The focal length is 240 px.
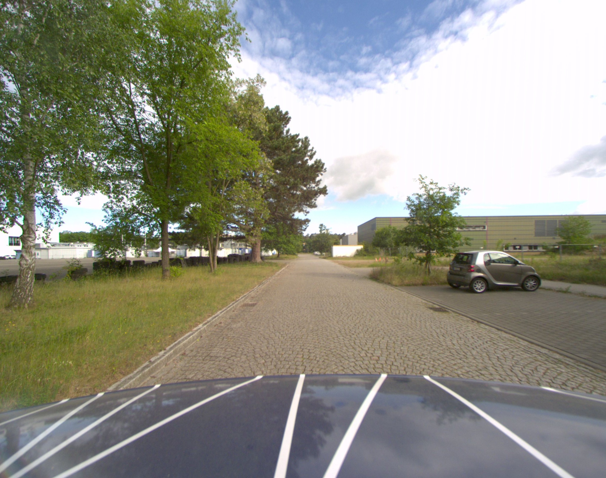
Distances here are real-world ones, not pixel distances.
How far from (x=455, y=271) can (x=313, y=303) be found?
6.01 meters

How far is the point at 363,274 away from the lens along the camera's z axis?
56.5 ft

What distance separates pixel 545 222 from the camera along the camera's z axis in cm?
6352

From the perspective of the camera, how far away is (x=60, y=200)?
5098 millimetres

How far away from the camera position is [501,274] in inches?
338

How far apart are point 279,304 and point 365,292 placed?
3.98 meters

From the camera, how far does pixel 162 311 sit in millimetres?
5804

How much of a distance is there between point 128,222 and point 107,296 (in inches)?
204

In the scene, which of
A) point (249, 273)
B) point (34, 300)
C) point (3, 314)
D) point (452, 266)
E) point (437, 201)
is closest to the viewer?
point (3, 314)

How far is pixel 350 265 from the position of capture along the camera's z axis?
2822 centimetres

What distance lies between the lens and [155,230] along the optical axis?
10408 mm

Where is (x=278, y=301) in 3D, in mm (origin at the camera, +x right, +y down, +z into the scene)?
(-870, 2203, 8354)

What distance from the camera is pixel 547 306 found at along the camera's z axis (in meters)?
7.01

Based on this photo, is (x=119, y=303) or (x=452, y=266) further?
(x=452, y=266)

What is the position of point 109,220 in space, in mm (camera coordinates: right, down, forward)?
(-9402, -869, 11802)

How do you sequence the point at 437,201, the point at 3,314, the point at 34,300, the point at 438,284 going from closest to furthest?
the point at 3,314
the point at 34,300
the point at 438,284
the point at 437,201

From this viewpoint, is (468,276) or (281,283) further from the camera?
(281,283)

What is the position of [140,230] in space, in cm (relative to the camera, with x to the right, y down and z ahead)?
(-737, -34, 1096)

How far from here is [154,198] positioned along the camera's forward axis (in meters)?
9.62

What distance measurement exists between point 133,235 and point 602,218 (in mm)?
100389

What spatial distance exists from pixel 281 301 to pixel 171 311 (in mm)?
3917

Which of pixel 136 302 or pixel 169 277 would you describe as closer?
pixel 136 302

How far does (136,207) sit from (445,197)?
14602 mm
